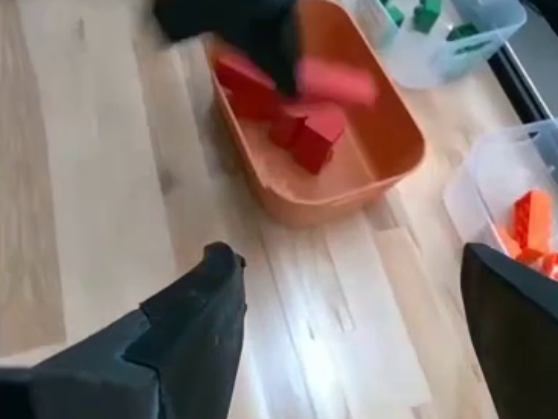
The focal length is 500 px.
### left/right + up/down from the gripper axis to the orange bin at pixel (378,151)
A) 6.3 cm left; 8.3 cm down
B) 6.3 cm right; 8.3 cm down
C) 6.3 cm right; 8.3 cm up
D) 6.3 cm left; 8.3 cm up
B

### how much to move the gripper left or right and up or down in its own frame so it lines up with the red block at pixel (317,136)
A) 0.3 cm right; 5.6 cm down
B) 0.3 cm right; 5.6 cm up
A

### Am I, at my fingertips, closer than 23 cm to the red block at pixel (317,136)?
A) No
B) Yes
A

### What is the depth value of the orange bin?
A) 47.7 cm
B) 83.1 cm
A

